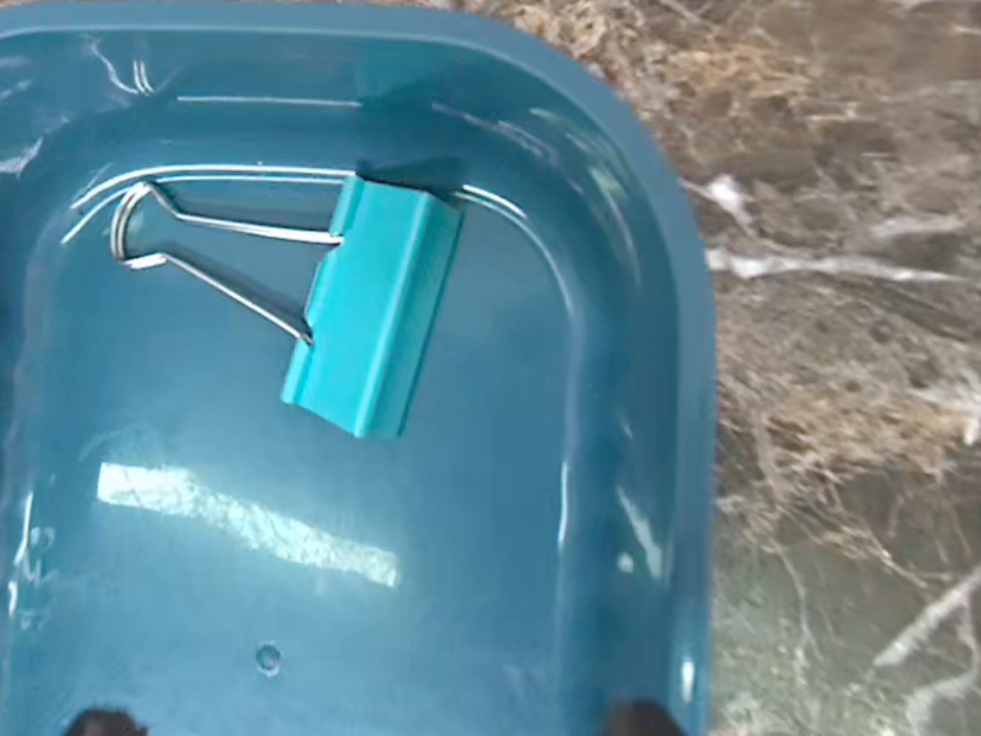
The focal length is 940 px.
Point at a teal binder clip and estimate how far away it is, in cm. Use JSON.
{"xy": [360, 329], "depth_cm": 20.3}
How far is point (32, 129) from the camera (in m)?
0.204
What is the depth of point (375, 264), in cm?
20.4
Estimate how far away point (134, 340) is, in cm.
22.4
